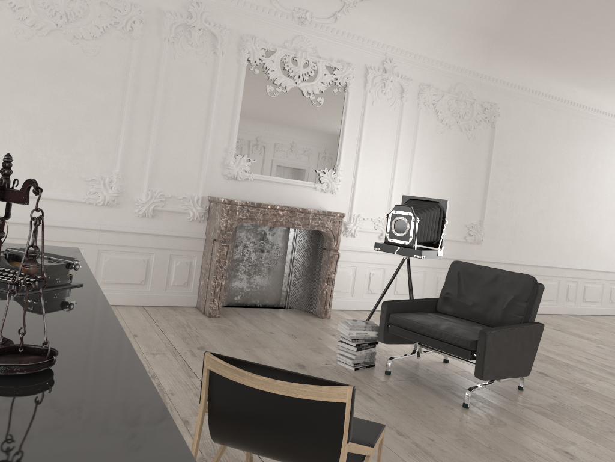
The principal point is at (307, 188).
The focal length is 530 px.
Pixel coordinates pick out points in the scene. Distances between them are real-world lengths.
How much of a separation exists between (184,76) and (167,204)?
1.39 m

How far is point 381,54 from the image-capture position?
6870mm

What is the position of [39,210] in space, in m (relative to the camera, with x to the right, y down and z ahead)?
(-0.62, 0.05, 1.22)

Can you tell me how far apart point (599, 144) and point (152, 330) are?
792cm

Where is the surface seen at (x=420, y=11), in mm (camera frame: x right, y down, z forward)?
(1389, -2176, 6548)

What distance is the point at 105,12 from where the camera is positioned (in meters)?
5.34

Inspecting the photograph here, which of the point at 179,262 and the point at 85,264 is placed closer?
the point at 85,264

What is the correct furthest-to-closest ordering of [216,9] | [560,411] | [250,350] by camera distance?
[216,9] → [250,350] → [560,411]

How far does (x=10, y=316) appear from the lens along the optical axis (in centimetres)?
160

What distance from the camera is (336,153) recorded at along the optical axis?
6652mm

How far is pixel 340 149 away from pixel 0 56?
3.77 metres

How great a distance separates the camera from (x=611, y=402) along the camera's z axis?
4.43m

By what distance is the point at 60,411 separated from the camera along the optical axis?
1028 millimetres

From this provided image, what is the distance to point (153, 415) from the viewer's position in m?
1.06

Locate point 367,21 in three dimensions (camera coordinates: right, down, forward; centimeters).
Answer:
(75, -209, 666)

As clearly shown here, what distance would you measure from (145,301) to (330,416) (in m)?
4.27

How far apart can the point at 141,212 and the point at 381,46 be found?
12.0 feet

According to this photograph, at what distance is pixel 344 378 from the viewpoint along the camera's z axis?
4160 millimetres

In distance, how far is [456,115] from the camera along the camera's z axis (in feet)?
24.6

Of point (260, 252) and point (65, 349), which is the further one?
point (260, 252)

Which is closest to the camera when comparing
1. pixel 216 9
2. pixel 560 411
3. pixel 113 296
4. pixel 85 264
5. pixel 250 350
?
pixel 85 264

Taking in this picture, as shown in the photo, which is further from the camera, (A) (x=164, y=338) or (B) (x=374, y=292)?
(B) (x=374, y=292)

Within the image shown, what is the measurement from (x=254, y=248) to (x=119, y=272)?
1566 mm
